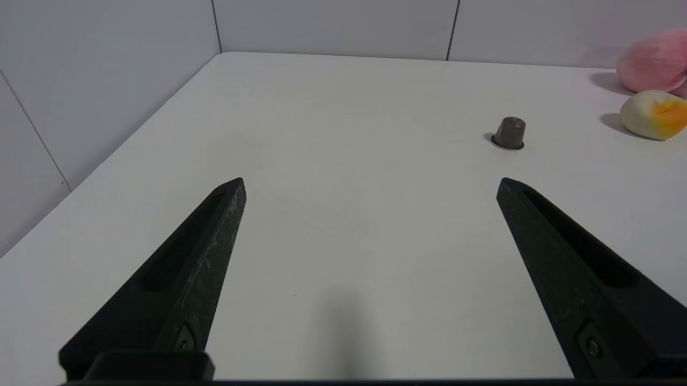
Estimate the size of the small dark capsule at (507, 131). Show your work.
True size ≈ 3.7 cm
Opposite edges: (506, 150), (509, 116)
Size in pixels = √((509 - 506)² + (150 - 116)²) = 34 px
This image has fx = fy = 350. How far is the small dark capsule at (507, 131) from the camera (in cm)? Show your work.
Depth = focal length × true size / size in pixels = 350 × 3.7 / 34 = 38.1 cm
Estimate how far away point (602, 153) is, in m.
0.382
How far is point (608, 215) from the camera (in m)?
0.307
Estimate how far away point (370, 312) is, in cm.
23.5
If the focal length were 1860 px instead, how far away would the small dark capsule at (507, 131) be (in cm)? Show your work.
Depth = focal length × true size / size in pixels = 1860 × 3.7 / 34 = 202.4 cm
